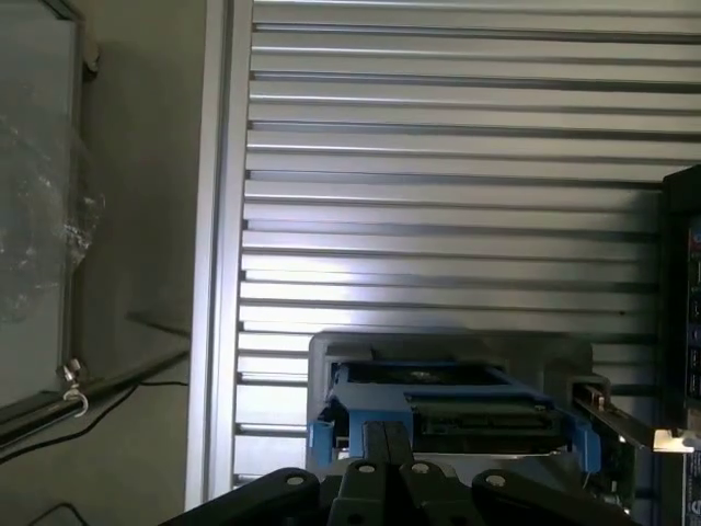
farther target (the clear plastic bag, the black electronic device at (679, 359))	the clear plastic bag
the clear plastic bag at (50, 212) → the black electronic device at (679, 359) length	122.7 centimeters
